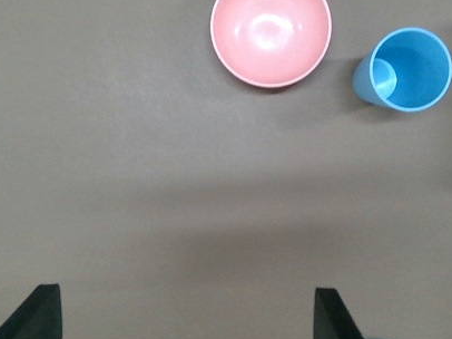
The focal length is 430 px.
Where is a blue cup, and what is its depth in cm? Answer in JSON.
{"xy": [403, 76], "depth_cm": 51.4}
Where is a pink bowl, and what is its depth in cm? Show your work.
Location: (269, 26)
Opposite edges: (210, 26), (331, 26)
Apparent size = 331 - 210 = 121 px
True size ≈ 13.5 cm
Depth = focal length · true size / apparent size = 430 · 13.5 / 121 = 48.0 cm
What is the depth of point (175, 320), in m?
0.546
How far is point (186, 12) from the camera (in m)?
0.536
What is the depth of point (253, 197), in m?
0.541
